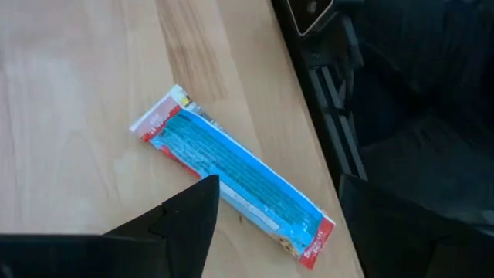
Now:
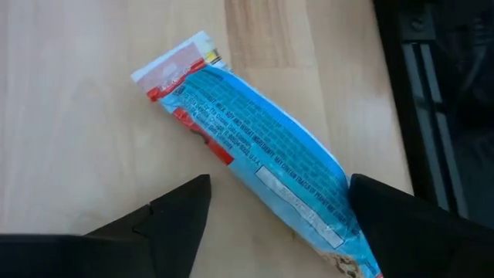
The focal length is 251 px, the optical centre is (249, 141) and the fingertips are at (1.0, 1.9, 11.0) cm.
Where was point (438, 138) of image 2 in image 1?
[342, 135]
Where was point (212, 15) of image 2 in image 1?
[162, 69]
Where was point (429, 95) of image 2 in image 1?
[332, 104]
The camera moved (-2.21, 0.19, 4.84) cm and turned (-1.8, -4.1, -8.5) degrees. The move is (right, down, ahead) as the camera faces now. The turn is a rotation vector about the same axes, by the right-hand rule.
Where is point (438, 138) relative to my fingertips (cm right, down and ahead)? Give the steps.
Match in image 1: (342, 135)
Lens distortion: small
Without the rotation = (342, 135) rotated by (1.8, 4.1, 8.5) degrees = (363, 142)
Shift in x = 363 - 438 = -75 px
Pixels from centre = 363 - 249 = 114 px
Depth = (focal length · move right - pixels from centre · move ahead) / shift = (251 · (-2.21) - 114 · 4.84) / (-75) = (-554.71 - 551.76) / (-75) = -1106.47 / (-75) = 14.8 cm
Right of the camera ≈ 11.3 cm
Down from the camera ≈ -0.2 cm
From the fingertips = (right, down, depth) - fingertips = (11.3, -0.2, 14.8) - (1.0, 1.9, 11.0) = (10.3, -2.1, 3.8) cm
Is that point where the fingertips would close? no
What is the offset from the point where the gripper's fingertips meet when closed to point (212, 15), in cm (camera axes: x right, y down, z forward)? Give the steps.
Match in image 1: (162, 69)
Lens distortion: small
Without the rotation = (162, 69) rotated by (1.8, 4.1, 8.5) degrees = (193, 51)
Shift in y = 51 - 15 = 36 px
Pixels from centre = 51 - 141 = -90 px
Depth = (focal length · move down - pixels from centre · move ahead) / shift = (251 · 0.19 - (-90) · 4.84) / 36 = (47.69 - (-435.6)) / 36 = 483.29 / 36 = 13.4 cm
Right of the camera = (x - centre x) · depth / focal length = (212 - 249) · 13.4 / 251 = -2.0 cm
Down from the camera = (y - centre y) · depth / focal length = (15 - 141) · 13.4 / 251 = -6.7 cm
From the fingertips = (right, down, depth) - fingertips = (-2.0, -6.7, 13.4) - (1.0, 1.9, 11.0) = (-3.0, -8.6, 2.4) cm
Is that point where the fingertips would close? no
